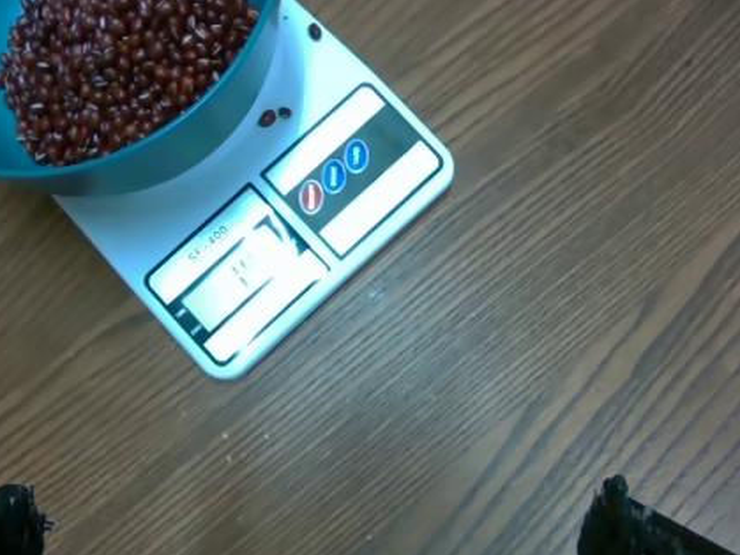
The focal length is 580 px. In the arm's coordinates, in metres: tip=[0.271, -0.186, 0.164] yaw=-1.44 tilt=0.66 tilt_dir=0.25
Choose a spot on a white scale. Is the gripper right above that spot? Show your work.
White scale: at (237, 243)
Where the gripper would land: (352, 464)
Gap right in the image ≈ -0.051 m
Gap up in the image ≈ 0.100 m
Image right, in the arm's axes = (cos(yaw), sin(yaw)) = (cos(-1.44), sin(-1.44)) = (0.130, -0.991)
Image up, in the arm's axes = (-sin(yaw), cos(yaw)) = (0.991, 0.130)
Move = gap right × image right + gap up × image up = -0.051 × (0.130, -0.991) + 0.100 × (0.991, 0.130) = (0.092, 0.064) m
New position = tip + move = (0.271, -0.186) + (0.092, 0.064) = (0.363, -0.122) m
Length of the move = √(0.092² + 0.064²) = 0.112 m
Lined up (within 0.02 m)? 0.112 ≥ 0.02, so no
